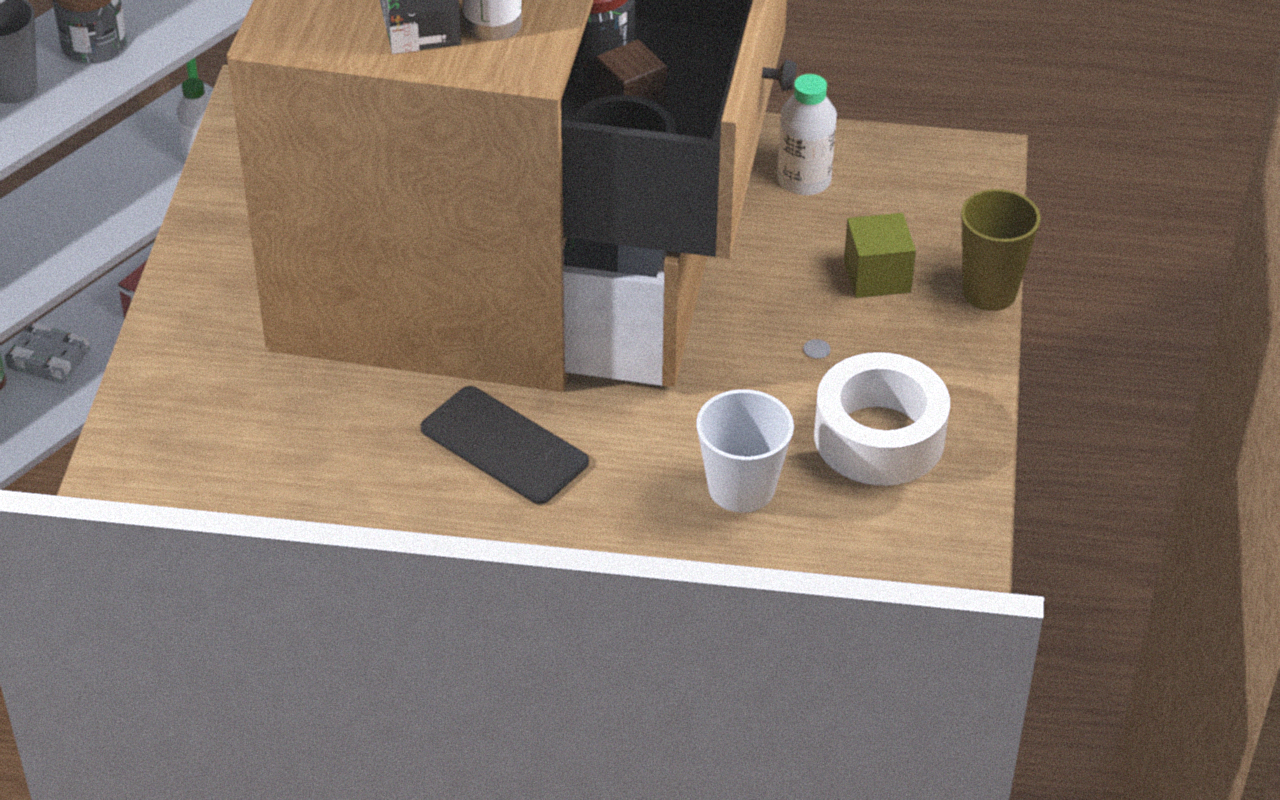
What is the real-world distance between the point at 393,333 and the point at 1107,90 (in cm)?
208.1

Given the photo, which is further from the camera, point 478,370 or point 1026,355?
point 1026,355

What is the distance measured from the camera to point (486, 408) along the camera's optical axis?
2295 mm

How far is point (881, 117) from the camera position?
13.298 feet

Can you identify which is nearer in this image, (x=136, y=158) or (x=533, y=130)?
(x=533, y=130)

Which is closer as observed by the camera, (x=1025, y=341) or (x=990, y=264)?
(x=990, y=264)

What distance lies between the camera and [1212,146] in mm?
4011

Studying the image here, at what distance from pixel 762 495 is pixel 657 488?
95mm

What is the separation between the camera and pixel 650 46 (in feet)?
7.840

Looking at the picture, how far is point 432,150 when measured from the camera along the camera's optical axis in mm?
2145

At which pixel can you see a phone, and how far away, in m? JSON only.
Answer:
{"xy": [505, 444], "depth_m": 2.265}

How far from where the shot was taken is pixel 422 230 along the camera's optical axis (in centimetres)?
221.2

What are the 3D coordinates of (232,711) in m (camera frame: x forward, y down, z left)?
(2.147, 0.257, 0.337)

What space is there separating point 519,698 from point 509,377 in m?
0.351

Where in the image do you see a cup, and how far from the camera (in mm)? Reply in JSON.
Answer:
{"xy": [996, 246], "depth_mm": 2329}

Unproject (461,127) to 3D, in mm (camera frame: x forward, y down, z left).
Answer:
(2122, -223, 146)

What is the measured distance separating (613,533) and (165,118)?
5.422ft

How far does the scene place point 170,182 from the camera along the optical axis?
3545mm

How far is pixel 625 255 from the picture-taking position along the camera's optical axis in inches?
95.67
